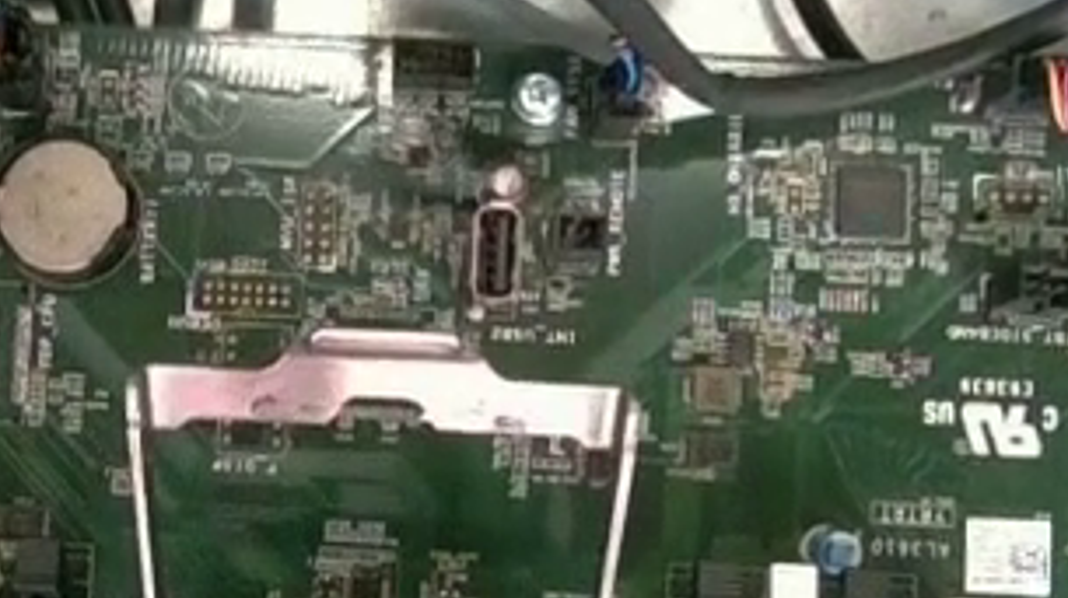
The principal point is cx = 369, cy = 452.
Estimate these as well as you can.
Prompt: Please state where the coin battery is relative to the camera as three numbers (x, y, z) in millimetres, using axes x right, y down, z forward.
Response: -46, -36, 207

